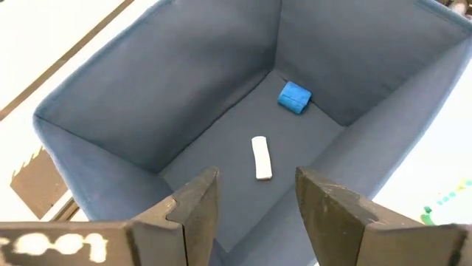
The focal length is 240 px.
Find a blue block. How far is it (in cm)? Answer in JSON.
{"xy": [294, 96], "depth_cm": 46.8}
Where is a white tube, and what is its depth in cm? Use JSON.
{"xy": [261, 157], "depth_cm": 44.5}
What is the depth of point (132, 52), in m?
0.283
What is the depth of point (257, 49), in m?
0.438
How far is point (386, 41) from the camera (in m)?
0.308
